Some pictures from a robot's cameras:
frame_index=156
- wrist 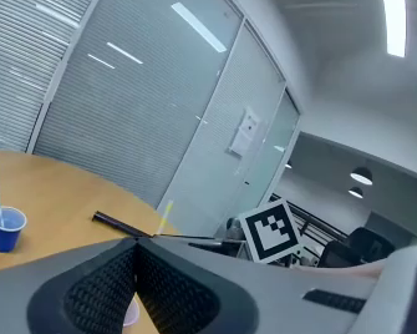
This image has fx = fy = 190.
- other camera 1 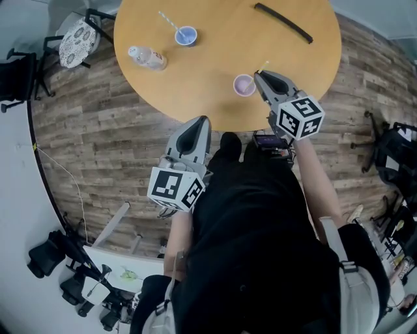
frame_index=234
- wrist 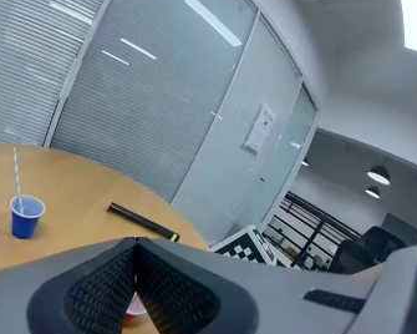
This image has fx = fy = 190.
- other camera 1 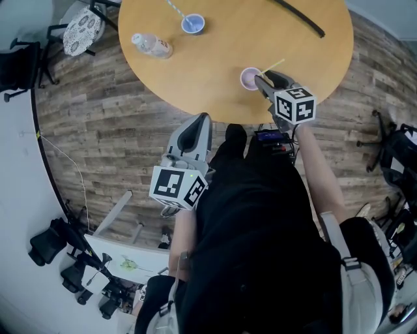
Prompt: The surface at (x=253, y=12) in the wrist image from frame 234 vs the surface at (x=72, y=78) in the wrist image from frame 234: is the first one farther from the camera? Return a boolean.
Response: True

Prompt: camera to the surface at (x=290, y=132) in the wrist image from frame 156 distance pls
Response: About 118.3 in from the camera.

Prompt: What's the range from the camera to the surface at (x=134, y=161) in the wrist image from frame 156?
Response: Roughly 48.7 in.

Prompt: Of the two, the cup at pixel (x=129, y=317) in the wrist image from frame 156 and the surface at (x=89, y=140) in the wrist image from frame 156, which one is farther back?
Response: the surface at (x=89, y=140) in the wrist image from frame 156

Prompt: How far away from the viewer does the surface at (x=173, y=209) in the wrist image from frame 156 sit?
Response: I'd say 68.0 in.

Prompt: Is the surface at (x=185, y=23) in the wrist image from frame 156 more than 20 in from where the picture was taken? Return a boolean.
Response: True

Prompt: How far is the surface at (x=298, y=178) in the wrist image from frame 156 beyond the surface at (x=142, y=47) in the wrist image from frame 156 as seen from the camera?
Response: 184.7 in behind.

